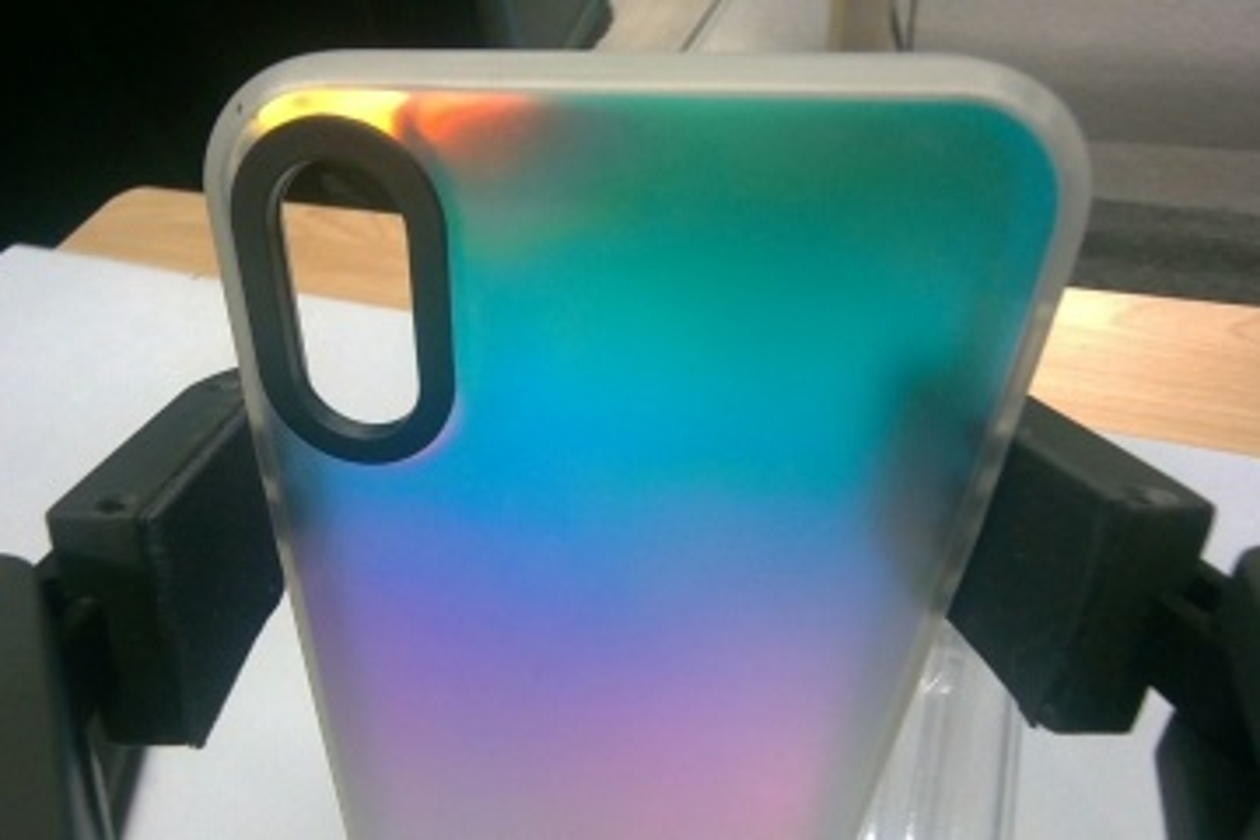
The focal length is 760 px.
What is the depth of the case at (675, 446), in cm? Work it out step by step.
True span: about 7.4 cm
Edge pixels: (257, 446), (1006, 446)
Apparent span = 1006 - 257 = 749 px
Distance = focal length * true span / apparent span = 760 * 7.4 / 749 = 7.5 cm
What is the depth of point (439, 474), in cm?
7.7
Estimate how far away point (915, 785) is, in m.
0.224
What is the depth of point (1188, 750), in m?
0.068
